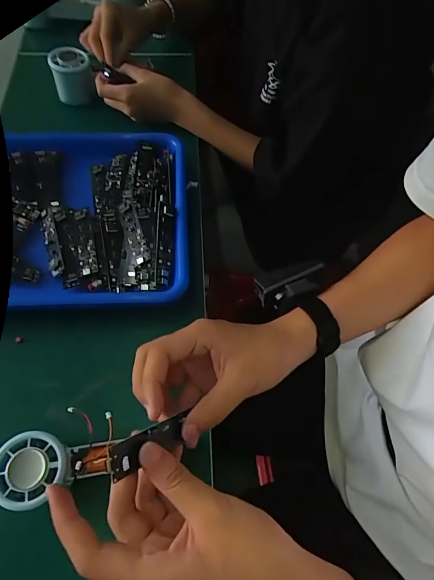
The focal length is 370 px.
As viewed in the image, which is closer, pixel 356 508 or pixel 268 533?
pixel 268 533

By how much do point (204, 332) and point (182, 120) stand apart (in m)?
0.370

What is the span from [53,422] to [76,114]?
466 mm

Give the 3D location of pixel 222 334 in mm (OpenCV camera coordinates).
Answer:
(5, 37, 310)

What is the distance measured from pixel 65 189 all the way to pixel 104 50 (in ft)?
0.751

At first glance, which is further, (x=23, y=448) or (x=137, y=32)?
(x=137, y=32)

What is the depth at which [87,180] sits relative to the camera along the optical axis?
48.4 centimetres

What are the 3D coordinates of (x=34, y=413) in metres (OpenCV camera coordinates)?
(-0.182, 0.123, 0.373)

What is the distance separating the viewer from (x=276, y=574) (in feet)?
0.745

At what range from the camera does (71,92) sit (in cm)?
55.8

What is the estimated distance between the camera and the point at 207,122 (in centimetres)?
53.8

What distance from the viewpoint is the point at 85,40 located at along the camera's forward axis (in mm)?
551

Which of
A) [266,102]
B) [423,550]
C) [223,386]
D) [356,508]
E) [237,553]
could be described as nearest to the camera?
[237,553]

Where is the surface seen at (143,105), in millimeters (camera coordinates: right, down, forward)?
(-104, -259, 525)

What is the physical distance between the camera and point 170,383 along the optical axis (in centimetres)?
32.5

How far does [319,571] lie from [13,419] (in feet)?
1.001

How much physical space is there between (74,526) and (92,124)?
56.4 centimetres

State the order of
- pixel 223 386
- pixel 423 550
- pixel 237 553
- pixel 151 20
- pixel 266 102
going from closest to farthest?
1. pixel 237 553
2. pixel 223 386
3. pixel 423 550
4. pixel 266 102
5. pixel 151 20

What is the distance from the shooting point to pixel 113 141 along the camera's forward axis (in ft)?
1.654

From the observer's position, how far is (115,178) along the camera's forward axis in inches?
18.89

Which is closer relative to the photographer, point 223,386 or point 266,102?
point 223,386

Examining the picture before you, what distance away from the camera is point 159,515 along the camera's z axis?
0.271 metres

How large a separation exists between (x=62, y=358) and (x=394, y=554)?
1.378 feet
